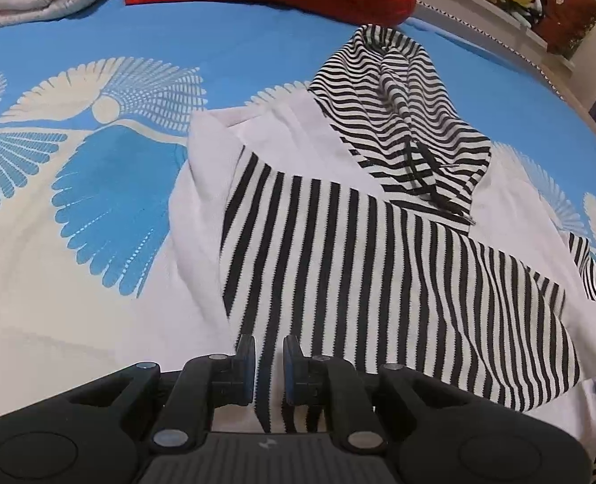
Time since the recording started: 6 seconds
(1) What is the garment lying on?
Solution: A blue and cream patterned bedsheet
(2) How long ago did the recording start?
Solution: The recording started 6 seconds ago.
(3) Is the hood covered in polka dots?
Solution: No, the hood has black and white stripes, not polka dots.
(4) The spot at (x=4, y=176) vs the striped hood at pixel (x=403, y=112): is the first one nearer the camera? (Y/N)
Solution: Y
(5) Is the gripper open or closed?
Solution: The gripper is open, with a gap between its two fingers.
